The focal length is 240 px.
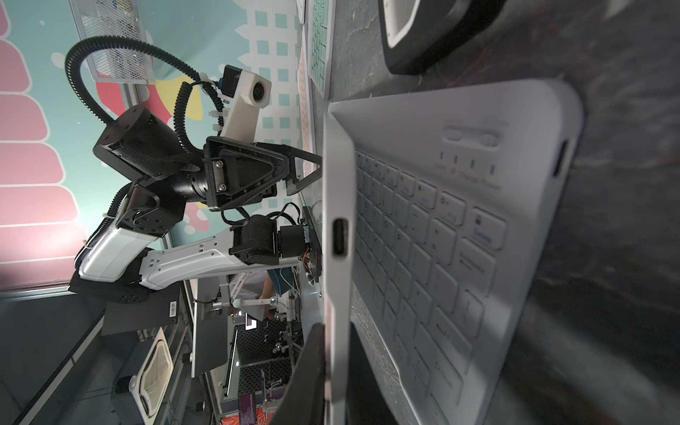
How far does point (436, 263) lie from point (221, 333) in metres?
1.14

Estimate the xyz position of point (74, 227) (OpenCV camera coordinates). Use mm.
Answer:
(-745, 59, 681)

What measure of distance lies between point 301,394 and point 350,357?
0.02 metres

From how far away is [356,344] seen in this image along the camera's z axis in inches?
3.13

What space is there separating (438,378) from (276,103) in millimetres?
711

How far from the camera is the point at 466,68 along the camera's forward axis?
0.290ft

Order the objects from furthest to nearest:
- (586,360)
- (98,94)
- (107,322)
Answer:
(107,322), (98,94), (586,360)

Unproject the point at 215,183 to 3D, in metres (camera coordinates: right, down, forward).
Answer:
(-0.115, -0.020, 0.230)

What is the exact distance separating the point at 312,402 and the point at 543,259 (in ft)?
0.24

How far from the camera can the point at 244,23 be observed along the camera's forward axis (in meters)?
0.61

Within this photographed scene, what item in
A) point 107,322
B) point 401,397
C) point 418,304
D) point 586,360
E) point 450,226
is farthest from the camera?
point 107,322

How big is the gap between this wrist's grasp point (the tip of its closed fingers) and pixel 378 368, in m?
0.12

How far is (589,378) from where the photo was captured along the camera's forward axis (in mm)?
58

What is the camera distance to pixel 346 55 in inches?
8.75

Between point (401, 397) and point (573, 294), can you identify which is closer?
point (573, 294)

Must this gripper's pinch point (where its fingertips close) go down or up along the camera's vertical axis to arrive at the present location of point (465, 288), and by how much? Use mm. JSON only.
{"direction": "up", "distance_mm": 21}

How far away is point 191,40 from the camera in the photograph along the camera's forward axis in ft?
1.95

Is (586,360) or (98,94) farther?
(98,94)

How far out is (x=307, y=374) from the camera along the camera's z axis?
6.8 centimetres

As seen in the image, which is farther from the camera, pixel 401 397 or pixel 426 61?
pixel 401 397

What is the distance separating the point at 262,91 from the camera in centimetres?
28.3

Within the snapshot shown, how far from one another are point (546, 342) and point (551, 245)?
0.03 meters

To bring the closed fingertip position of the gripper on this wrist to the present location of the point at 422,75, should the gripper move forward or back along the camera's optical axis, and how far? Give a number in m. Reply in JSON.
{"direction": "forward", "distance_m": 0.019}

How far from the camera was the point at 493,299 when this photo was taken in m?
0.08

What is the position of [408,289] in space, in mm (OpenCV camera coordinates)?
(41, 43, 131)

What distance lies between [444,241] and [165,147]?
30.1 cm

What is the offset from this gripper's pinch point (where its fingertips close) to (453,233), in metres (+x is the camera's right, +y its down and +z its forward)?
(0.047, -0.040, 0.000)
